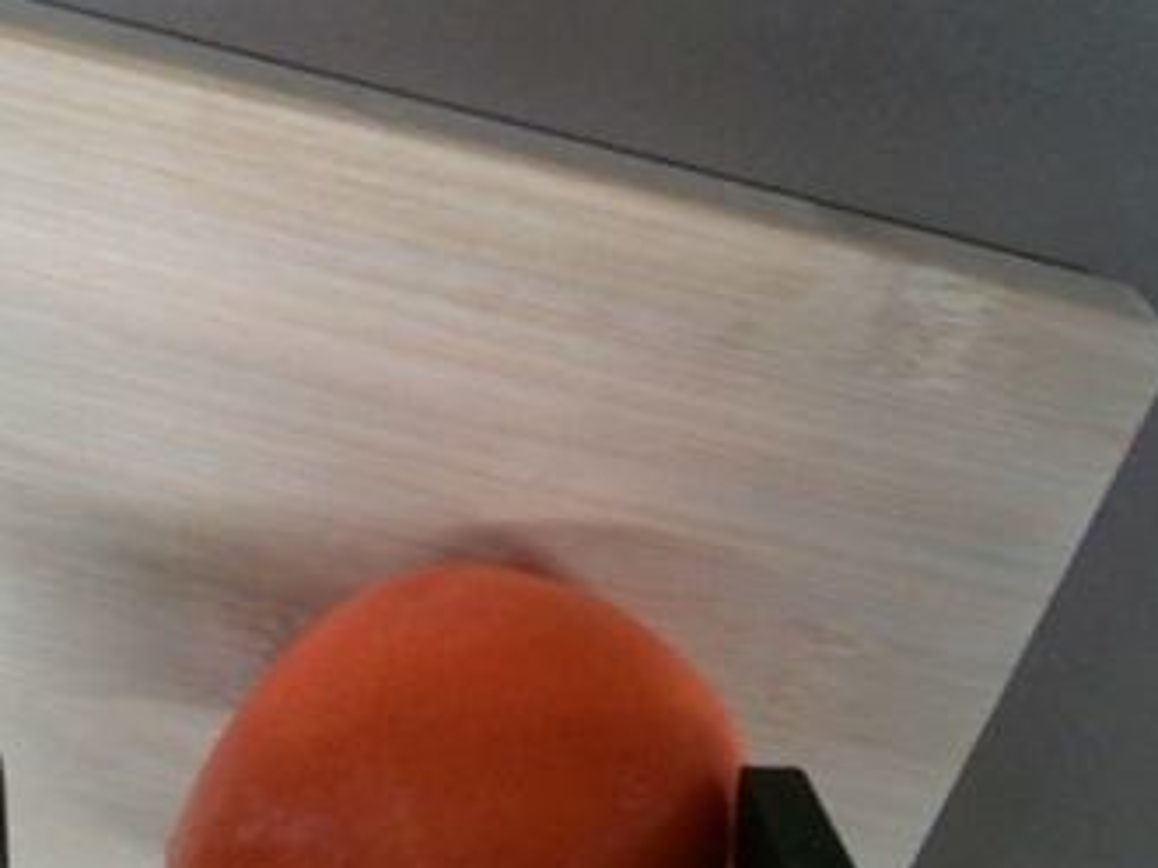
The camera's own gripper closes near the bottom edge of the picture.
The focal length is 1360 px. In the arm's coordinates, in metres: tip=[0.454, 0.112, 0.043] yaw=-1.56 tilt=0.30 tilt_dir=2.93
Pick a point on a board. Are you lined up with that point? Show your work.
Board: pixel (26, 358)
Where the gripper would land: (369, 849)
Error right in the picture ≈ -0.047 m
Error up in the picture ≈ 0.051 m
Picture right, in the arm's axes = (cos(yaw), sin(yaw)) = (cos(-1.56), sin(-1.56)) = (0.011, -1.000)
Picture up, in the arm's axes = (-sin(yaw), cos(yaw)) = (1.000, 0.011)
Move = error right × picture right + error up × picture up = -0.047 × (0.011, -1.000) + 0.051 × (1.000, 0.011) = (0.050, 0.048) m
New position = tip + move = (0.454, 0.112) + (0.050, 0.048) = (0.504, 0.160) m
Distance to move = √(0.050² + 0.048²) = 0.069 m
Lined up (within 0.02 m)? 0.069 ≥ 0.02, so no
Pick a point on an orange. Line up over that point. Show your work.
Orange: pixel (456, 866)
Where the gripper would land: (369, 849)
Error right in the picture ≈ 0.012 m
Error up in the picture ≈ 0.019 m
Picture right, in the arm's axes = (cos(yaw), sin(yaw)) = (cos(-1.56), sin(-1.56)) = (0.011, -1.000)
Picture up, in the arm's axes = (-sin(yaw), cos(yaw)) = (1.000, 0.011)
Move = error right × picture right + error up × picture up = 0.012 × (0.011, -1.000) + 0.019 × (1.000, 0.011) = (0.019, -0.012) m
New position = tip + move = (0.454, 0.112) + (0.019, -0.012) = (0.473, 0.100) m
Distance to move = √(0.019² + (-0.012)²) = 0.022 m
Lined up already (within 0.02 m)? 0.022 ≥ 0.02, so no
